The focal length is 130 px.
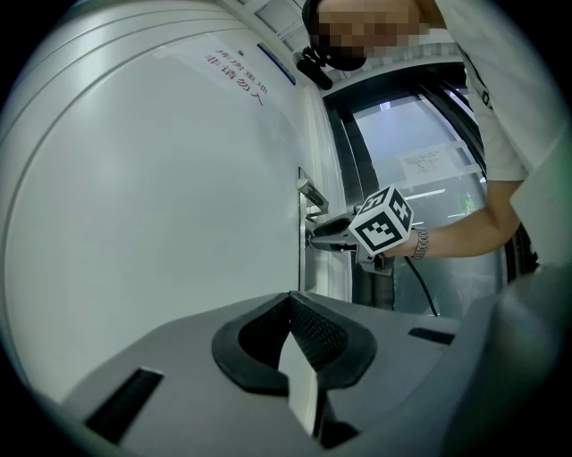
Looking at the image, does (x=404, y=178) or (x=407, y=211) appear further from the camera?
(x=404, y=178)

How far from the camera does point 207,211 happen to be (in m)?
0.156

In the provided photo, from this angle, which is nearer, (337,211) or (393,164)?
(337,211)

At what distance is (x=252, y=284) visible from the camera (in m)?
0.190

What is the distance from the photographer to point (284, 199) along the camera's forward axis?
0.289 m

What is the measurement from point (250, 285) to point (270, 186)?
0.602 feet

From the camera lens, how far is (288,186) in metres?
0.307

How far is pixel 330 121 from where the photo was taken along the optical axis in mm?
908

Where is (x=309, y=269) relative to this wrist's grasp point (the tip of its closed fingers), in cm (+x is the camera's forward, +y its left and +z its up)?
(19.6, -4.7, -4.6)

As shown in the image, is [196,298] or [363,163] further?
[363,163]

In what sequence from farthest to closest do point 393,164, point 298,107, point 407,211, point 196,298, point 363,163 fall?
1. point 363,163
2. point 393,164
3. point 298,107
4. point 407,211
5. point 196,298

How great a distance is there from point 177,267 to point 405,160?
1.062 metres

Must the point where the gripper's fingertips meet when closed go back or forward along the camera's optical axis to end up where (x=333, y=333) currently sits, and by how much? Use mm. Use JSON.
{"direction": "back", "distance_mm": 50}

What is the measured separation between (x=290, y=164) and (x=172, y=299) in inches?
13.99

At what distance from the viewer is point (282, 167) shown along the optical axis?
303mm

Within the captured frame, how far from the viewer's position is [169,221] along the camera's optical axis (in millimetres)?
118

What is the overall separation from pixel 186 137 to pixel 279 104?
1.197 ft

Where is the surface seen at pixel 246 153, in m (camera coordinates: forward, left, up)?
(0.220, 0.072, 0.132)

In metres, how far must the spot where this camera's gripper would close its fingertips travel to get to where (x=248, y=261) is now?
0.105

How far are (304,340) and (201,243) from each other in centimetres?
14.5

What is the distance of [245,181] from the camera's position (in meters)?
0.212

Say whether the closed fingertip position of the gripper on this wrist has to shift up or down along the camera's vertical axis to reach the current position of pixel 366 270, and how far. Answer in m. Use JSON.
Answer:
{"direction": "down", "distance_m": 0.034}

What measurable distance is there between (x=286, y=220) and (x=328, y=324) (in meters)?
0.230

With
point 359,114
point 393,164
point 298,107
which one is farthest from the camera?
point 359,114

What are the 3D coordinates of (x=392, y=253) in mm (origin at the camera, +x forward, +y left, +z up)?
(210, -198, -49)

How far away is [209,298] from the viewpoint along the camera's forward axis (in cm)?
13.7

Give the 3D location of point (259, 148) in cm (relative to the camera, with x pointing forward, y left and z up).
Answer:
(25.0, 5.4, 16.0)
